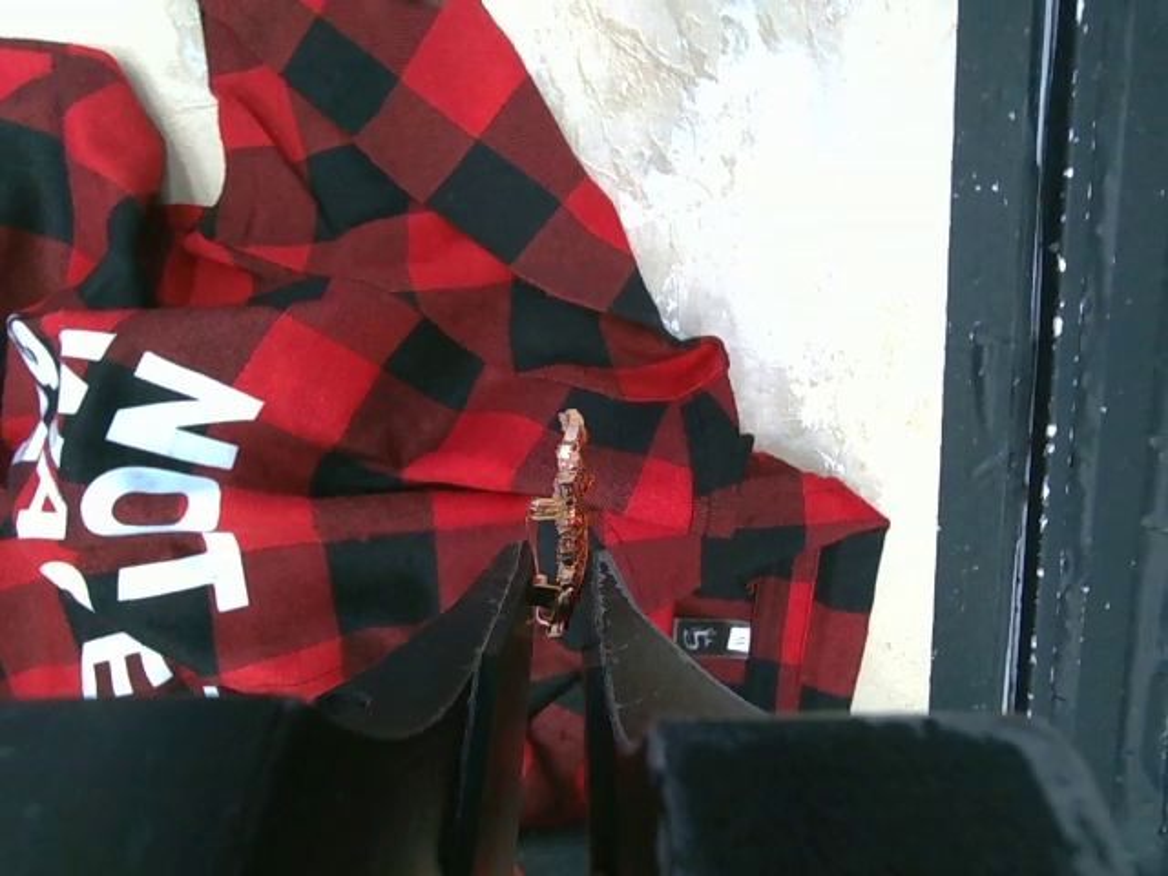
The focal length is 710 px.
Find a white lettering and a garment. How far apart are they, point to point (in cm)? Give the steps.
White lettering: pixel (152, 427), depth ≈ 22.3 cm
Garment: pixel (285, 396), depth ≈ 23.3 cm
Gap in the image plane ≈ 3.9 cm
Depth gap = 23.3 − 22.3 = 1.0 cm
Distance = √(gap in the image plane² + depth gap²) = √(3.9² + 1.0²) = 4.0 cm
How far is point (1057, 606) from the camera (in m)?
0.30
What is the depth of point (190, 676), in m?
0.29
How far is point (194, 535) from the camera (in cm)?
22.9
